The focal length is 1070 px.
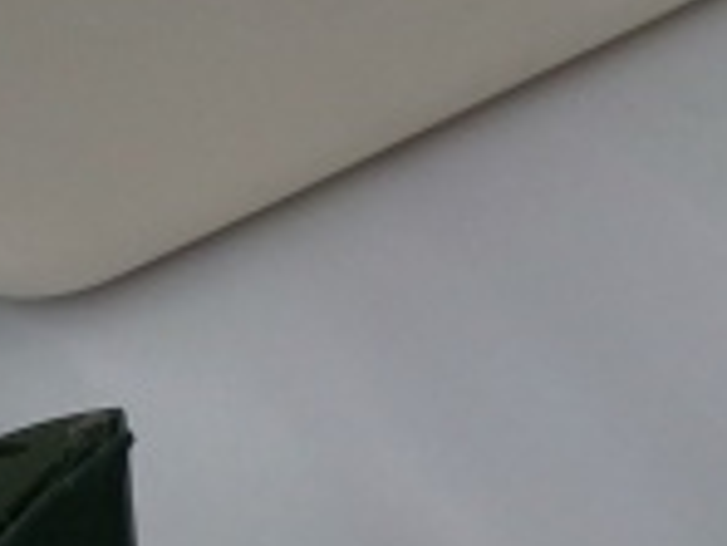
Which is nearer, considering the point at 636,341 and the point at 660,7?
the point at 636,341

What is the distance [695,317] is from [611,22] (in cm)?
8.0

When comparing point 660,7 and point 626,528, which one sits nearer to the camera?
point 626,528

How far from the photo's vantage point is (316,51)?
0.213 m

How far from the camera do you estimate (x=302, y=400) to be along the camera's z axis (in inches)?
8.18

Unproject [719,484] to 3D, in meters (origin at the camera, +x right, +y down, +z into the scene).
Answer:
(0.063, 0.037, 0.181)

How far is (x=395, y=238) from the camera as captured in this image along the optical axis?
0.234 m

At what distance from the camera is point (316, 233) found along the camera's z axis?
238 millimetres

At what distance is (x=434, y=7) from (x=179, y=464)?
0.339ft

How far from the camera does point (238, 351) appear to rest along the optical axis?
218mm

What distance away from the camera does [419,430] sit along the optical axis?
0.654 feet

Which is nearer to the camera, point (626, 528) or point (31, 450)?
point (31, 450)

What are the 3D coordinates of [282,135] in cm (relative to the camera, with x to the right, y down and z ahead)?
(-1.5, -2.7, 22.2)

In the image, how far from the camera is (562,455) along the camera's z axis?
190 millimetres

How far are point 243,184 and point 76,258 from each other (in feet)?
0.117

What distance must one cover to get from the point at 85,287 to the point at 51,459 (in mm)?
147

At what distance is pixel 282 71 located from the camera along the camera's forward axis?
21.3cm

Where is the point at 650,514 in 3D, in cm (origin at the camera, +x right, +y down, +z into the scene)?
(5.0, 4.2, 17.9)

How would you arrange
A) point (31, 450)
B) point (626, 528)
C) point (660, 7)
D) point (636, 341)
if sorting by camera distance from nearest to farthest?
point (31, 450), point (626, 528), point (636, 341), point (660, 7)

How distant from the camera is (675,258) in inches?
8.58

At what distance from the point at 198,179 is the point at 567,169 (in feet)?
0.265

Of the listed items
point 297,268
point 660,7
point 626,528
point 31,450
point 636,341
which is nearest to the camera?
point 31,450
